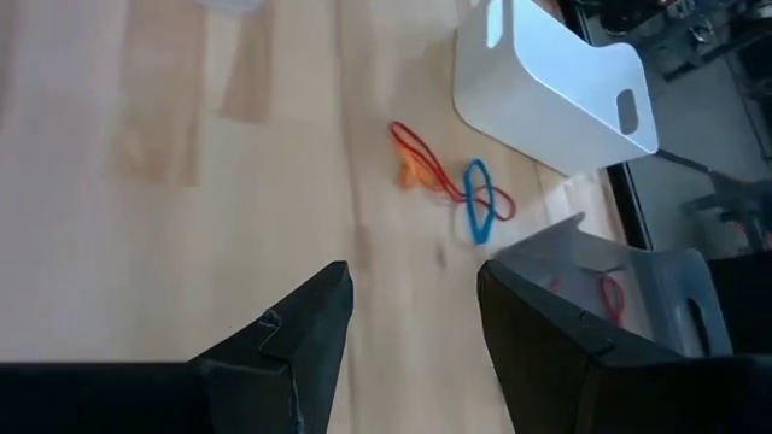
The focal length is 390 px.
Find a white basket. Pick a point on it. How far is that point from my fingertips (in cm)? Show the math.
Where the fingertips would meet: at (423, 280), depth: about 10.9 cm
White basket: at (550, 92), depth: about 30.4 cm
Forward = object depth - fingertip depth = 30.4 - 10.9 = 19.5 cm
Right of the fingertips: about 11.8 cm
Down from the fingertips: about -11.3 cm
Straight-line distance = sqrt(forward^2 + right^2 + down^2) = sqrt(19.5^2 + 11.8^2 + (-11.3)^2) = 25.4 cm
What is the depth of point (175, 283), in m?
0.20
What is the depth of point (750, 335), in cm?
205.2
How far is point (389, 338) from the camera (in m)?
0.26
